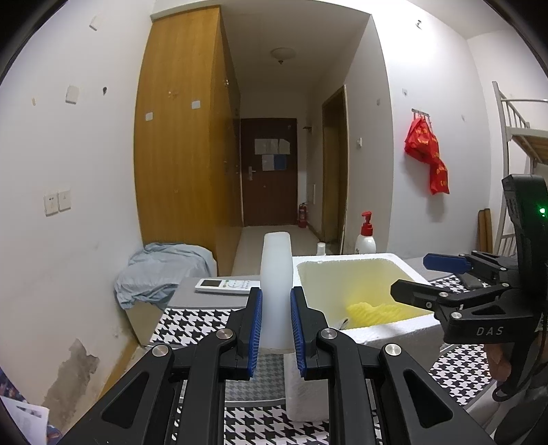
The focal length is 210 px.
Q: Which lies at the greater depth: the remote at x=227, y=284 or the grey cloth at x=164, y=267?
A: grey cloth
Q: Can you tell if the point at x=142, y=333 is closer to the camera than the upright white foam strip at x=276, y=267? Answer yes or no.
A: No
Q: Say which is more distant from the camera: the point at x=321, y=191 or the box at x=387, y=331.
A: point at x=321, y=191
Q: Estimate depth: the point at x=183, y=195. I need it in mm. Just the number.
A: 1357
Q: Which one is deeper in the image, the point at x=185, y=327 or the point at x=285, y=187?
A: point at x=285, y=187
